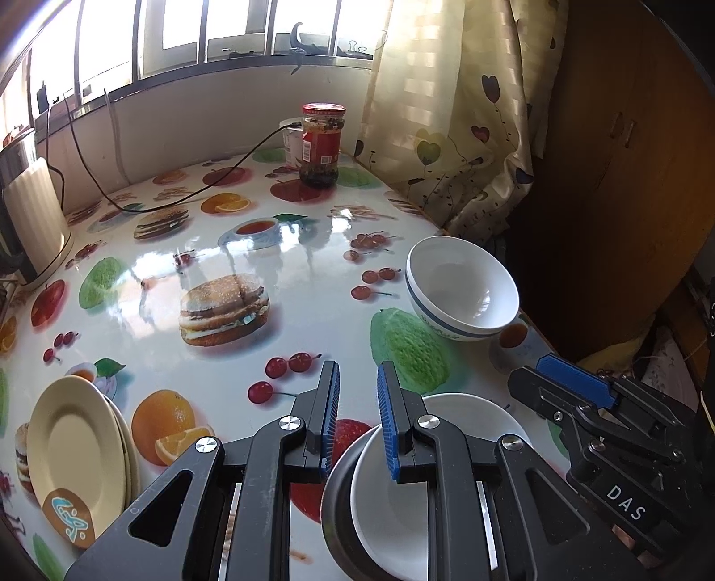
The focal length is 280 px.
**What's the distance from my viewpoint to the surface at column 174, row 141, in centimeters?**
40.3

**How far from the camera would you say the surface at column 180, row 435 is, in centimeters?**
16.2

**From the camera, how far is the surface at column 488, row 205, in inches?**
20.3

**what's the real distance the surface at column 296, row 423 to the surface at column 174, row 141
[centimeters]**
60.2

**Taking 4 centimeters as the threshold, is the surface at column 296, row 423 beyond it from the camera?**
Yes.

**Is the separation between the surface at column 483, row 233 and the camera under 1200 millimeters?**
Yes.

